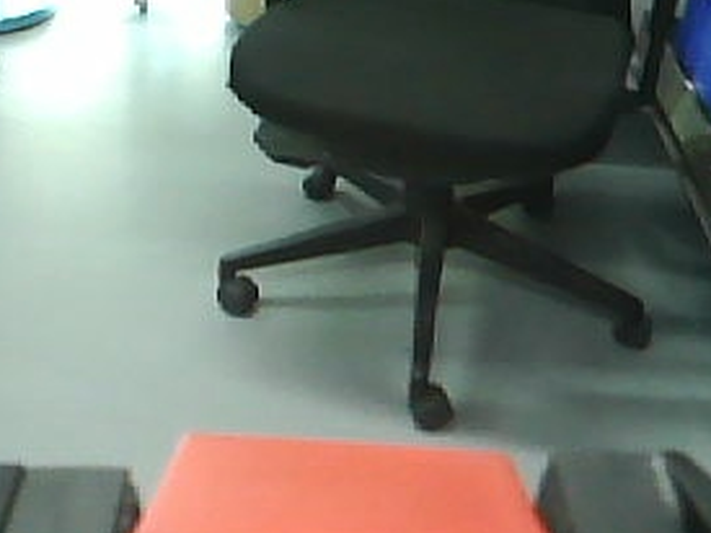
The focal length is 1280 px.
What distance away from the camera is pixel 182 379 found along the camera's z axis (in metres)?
1.74

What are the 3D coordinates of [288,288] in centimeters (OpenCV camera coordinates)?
(-10.2, 3.2, 193.2)

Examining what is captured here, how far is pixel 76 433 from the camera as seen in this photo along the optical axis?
163.8cm

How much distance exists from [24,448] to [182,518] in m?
1.58

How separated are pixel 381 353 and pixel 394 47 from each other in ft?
1.46

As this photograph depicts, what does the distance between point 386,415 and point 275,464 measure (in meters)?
1.61

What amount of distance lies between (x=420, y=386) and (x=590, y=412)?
0.794ft

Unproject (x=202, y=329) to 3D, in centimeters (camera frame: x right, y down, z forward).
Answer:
(-21.9, 9.0, 183.5)

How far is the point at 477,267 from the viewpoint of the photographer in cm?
201.5

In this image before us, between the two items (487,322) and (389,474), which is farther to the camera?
(487,322)

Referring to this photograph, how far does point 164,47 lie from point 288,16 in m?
1.01

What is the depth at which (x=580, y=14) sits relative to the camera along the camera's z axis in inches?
70.05

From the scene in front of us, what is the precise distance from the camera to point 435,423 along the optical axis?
5.511 feet

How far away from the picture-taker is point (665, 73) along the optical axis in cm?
189.0

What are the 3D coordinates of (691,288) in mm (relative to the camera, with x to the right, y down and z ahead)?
(518, 32, 1998)

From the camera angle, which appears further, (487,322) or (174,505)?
(487,322)

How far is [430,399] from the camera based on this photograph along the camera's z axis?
5.477ft

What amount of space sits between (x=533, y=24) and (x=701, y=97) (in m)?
0.26

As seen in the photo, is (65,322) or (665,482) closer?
(665,482)

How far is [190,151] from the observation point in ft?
7.48

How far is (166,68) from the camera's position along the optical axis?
100.87 inches
